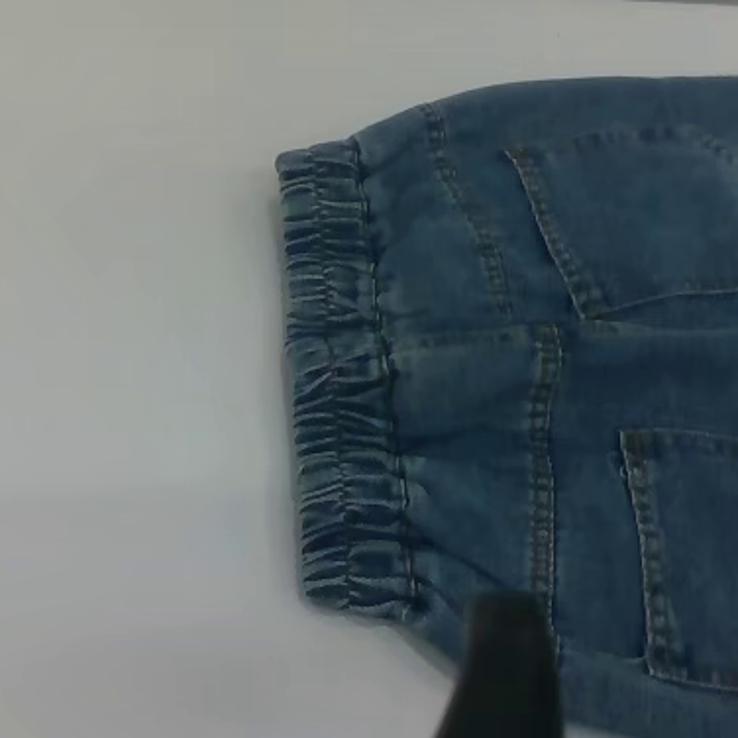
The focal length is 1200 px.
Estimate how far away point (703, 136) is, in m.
0.610
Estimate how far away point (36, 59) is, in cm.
63.6
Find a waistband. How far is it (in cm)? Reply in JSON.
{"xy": [342, 381], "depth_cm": 49.8}
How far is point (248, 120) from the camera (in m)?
0.625
